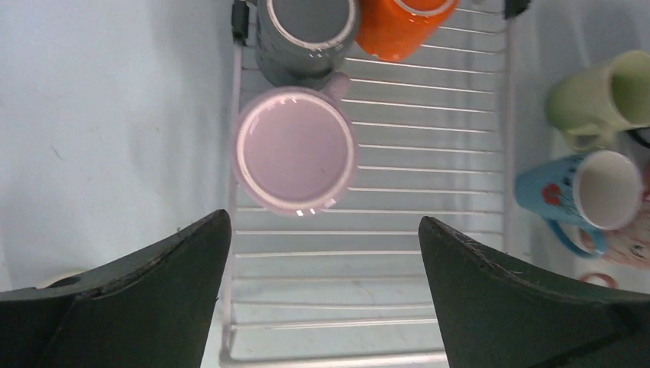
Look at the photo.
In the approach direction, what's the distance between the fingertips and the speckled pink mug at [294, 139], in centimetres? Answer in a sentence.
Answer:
Along the gripper's pointing direction, the speckled pink mug at [294, 139] lies ahead of the fingertips by 11.1 centimetres.
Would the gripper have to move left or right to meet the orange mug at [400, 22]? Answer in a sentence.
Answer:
With the gripper as reference, the orange mug at [400, 22] sits to the right.
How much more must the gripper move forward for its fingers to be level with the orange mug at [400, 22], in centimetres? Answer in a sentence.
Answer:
Projected onto the approach axis, the distance from the fingertips to the orange mug at [400, 22] comes to 21.2 centimetres.
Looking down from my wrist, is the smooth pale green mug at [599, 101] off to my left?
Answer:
no
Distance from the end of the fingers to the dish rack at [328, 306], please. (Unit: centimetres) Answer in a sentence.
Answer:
The distance from the fingertips to the dish rack at [328, 306] is 26.9 centimetres.
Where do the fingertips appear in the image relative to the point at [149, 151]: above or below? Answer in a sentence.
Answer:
In the image, the fingertips are below the point at [149, 151].
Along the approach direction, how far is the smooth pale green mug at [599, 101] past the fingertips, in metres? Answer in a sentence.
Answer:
The axial distance from the jaws to the smooth pale green mug at [599, 101] is 0.229 metres.
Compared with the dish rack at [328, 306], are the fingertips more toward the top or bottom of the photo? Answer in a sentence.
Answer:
The fingertips are closer to the top edge than the dish rack at [328, 306].
